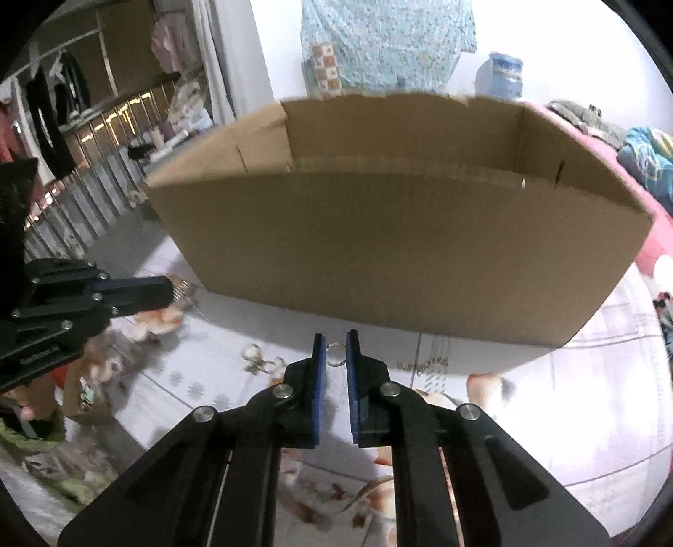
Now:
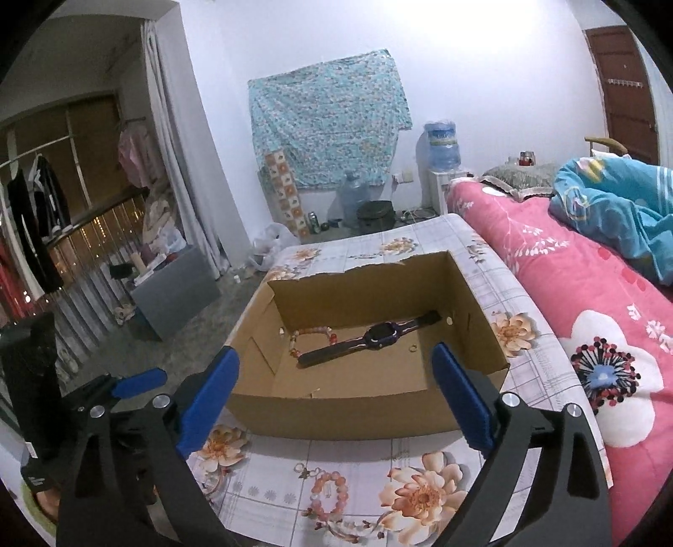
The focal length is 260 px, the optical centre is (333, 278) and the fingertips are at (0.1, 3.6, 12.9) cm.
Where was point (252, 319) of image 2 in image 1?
[246, 128]
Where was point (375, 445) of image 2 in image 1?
[391, 338]
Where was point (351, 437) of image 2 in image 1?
[352, 316]
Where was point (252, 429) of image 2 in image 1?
[203, 281]
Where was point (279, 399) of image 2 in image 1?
[237, 179]
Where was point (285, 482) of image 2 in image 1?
[224, 371]
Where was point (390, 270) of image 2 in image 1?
[447, 107]
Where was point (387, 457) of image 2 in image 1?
[408, 364]
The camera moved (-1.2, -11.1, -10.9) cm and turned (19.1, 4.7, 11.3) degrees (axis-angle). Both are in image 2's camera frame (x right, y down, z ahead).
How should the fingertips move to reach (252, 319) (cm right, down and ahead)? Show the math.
In image 1: (246, 128)
Lens distortion: too large to triangulate
Depth by eye ≈ 35.9 cm
Right of the camera ≈ -11.7 cm
Down from the camera ≈ 5.9 cm
From the fingertips = (right, down, depth) − fingertips = (-11.7, 5.9, 35.9) − (0.1, 3.6, 12.9) = (-11.8, 2.3, 23.0) cm
Between the fingers? no
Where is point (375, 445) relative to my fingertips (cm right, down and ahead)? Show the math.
In image 1: (391, 338)
Lens distortion: too large to triangulate
Depth by eye ≈ 25.3 cm
Right of the camera ≈ 4.9 cm
Down from the camera ≈ 19.4 cm
From the fingertips = (right, down, depth) − fingertips = (4.9, 19.4, 25.3) − (0.1, 3.6, 12.9) = (4.8, 15.8, 12.4) cm
Between the fingers? no
